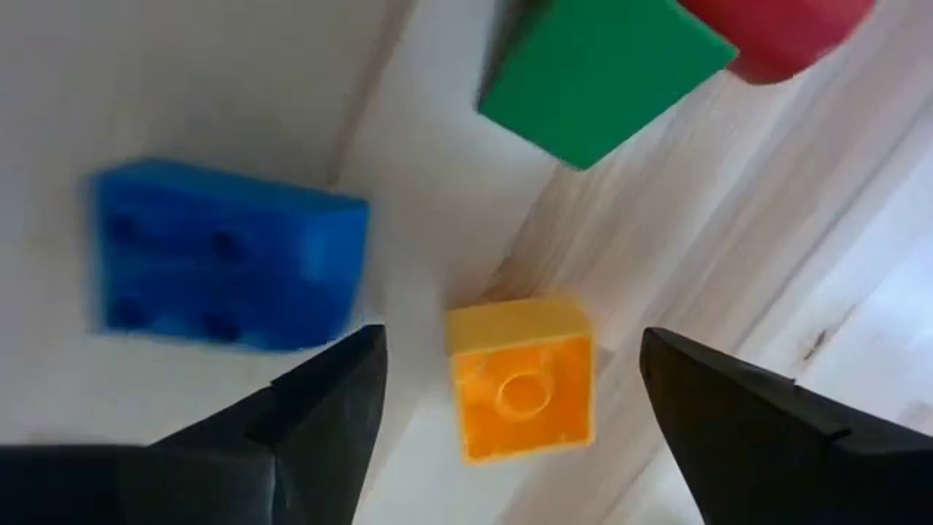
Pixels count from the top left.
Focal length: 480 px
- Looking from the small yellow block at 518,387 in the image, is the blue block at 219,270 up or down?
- Up
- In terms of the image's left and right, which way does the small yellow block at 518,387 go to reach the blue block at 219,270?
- Left
